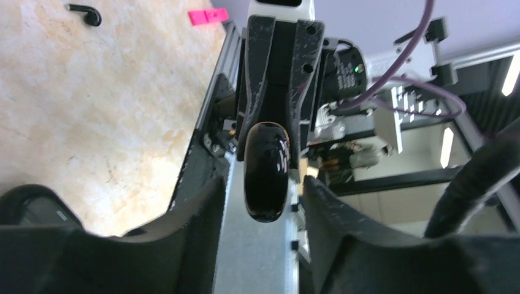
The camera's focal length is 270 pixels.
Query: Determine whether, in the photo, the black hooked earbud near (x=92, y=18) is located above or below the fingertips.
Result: above
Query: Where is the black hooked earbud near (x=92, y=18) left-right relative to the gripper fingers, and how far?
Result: 0.185 meters left
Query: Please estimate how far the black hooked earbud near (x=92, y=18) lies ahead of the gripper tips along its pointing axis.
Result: 0.206 meters
